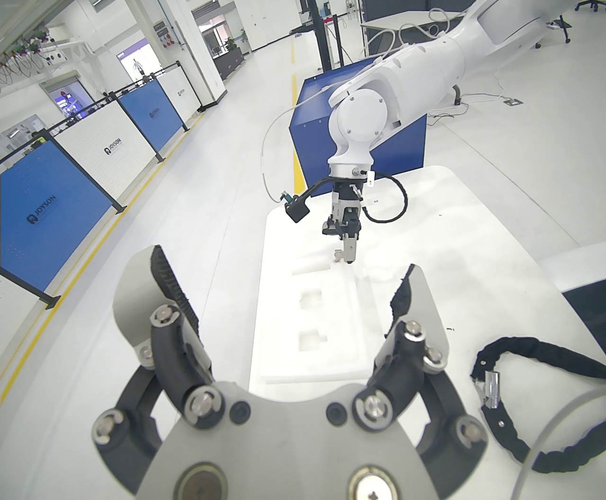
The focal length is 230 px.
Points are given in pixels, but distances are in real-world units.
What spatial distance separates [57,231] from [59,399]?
1.982 metres

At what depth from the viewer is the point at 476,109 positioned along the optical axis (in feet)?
6.463

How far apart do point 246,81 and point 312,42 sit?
1.969 meters

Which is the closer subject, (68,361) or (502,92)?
(68,361)

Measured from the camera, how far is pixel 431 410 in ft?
0.243

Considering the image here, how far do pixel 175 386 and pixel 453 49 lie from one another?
1.606 ft

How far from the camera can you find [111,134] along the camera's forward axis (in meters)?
3.130

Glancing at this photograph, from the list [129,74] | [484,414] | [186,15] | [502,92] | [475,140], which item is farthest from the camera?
[129,74]

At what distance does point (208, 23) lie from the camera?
550.2 cm

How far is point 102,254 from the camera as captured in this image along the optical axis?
8.006 ft

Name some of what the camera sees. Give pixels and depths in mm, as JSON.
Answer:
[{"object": "lock", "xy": [516, 345], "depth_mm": 327}]

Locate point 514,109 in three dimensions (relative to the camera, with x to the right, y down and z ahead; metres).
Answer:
(1.982, -1.277, 1.806)

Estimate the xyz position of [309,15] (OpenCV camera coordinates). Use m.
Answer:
(0.207, -2.483, 2.196)

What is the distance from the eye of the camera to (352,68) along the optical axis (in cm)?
99.2

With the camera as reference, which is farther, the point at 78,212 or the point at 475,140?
the point at 78,212

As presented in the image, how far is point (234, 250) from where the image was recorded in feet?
5.666

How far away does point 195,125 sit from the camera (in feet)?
16.058

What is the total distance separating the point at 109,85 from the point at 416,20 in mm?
6598
